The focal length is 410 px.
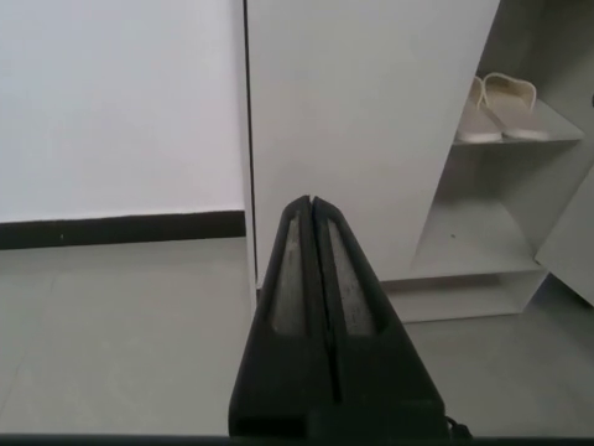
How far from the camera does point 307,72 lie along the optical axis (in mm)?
370

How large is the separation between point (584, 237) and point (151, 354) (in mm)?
645

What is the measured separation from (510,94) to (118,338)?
70.2cm

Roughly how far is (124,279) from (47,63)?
0.365 m

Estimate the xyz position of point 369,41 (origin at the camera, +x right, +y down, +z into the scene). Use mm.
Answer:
(64, -162, 362)

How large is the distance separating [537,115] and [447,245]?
21.9 cm

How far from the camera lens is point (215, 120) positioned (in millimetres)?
649

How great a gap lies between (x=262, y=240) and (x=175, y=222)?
319 millimetres

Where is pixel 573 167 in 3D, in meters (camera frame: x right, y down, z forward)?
(0.373, -0.074, 0.557)

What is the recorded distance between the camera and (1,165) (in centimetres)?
64.1

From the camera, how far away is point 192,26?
55.9 centimetres

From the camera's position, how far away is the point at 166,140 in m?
0.658

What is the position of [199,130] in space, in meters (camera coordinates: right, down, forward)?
(-0.161, -0.151, 0.657)

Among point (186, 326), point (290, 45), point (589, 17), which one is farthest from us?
point (186, 326)

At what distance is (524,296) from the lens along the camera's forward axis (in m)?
0.690

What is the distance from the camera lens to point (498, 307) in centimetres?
70.5

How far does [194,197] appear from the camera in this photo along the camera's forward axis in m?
0.736

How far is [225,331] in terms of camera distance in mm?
651

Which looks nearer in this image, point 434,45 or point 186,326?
point 434,45

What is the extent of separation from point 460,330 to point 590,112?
0.372 meters

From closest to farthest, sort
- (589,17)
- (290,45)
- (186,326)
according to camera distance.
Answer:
1. (290,45)
2. (589,17)
3. (186,326)

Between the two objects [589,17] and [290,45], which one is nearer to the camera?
[290,45]

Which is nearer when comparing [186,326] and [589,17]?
[589,17]
